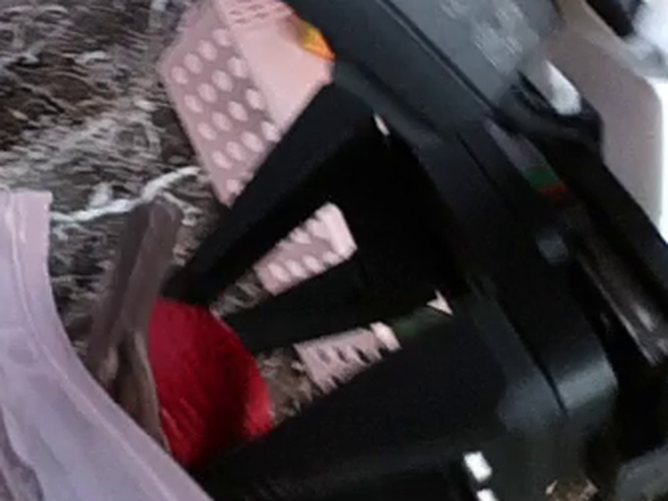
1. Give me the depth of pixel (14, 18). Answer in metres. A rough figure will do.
0.28 m
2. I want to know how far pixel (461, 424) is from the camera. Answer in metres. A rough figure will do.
0.09 m
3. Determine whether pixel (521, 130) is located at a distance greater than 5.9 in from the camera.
no
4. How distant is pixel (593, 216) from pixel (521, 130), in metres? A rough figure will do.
0.02 m
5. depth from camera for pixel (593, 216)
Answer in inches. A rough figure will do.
4 in
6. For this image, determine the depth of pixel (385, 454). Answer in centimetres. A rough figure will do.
10 cm
